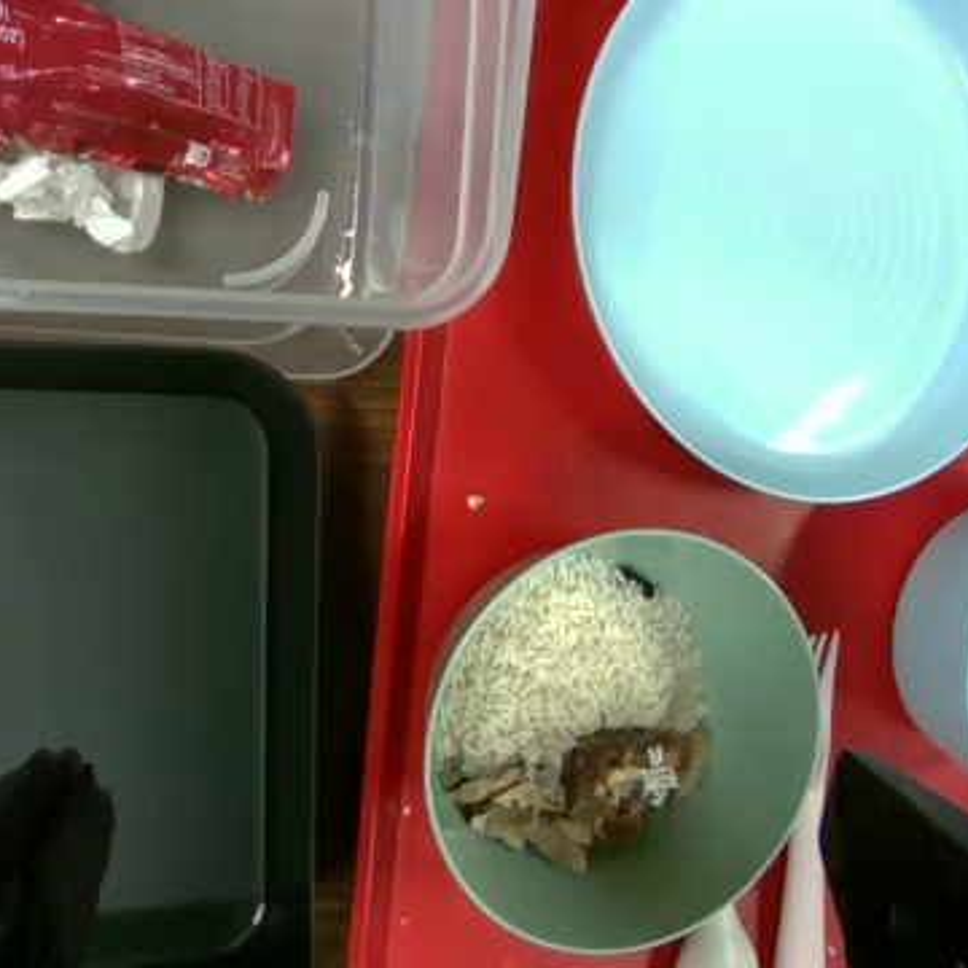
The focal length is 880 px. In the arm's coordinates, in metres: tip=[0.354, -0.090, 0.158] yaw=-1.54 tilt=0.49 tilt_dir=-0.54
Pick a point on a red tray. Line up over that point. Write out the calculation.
Red tray: at (528, 428)
Spot straight below the gripper: (322, 595)
Error right in the picture ≈ 0.066 m
Error up in the picture ≈ 0.043 m
Picture right, in the arm's axes = (cos(yaw), sin(yaw)) = (cos(-1.54), sin(-1.54)) = (0.031, -1.000)
Picture up, in the arm's axes = (-sin(yaw), cos(yaw)) = (1.000, 0.031)
Move = error right × picture right + error up × picture up = 0.066 × (0.031, -1.000) + 0.043 × (1.000, 0.031) = (0.045, -0.065) m
New position = tip + move = (0.354, -0.090) + (0.045, -0.065) = (0.399, -0.155) m
Length of the move = √(0.045² + (-0.065)²) = 0.079 m
Lined up already (within 0.02 m)? 0.079 ≥ 0.02, so no
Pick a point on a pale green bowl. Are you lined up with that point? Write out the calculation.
Pale green bowl: at (617, 910)
Spot straight below the gripper: (322, 595)
Error right in the picture ≈ 0.085 m
Error up in the picture ≈ -0.097 m
Picture right, in the arm's axes = (cos(yaw), sin(yaw)) = (cos(-1.54), sin(-1.54)) = (0.031, -1.000)
Picture up, in the arm's axes = (-sin(yaw), cos(yaw)) = (1.000, 0.031)
Move = error right × picture right + error up × picture up = 0.085 × (0.031, -1.000) + (-0.097) × (1.000, 0.031) = (-0.094, -0.088) m
New position = tip + move = (0.354, -0.090) + (-0.094, -0.088) = (0.260, -0.178) m
Length of the move = √((-0.094)² + (-0.088)²) = 0.129 m
Lined up (within 0.02 m)? 0.129 ≥ 0.02, so no
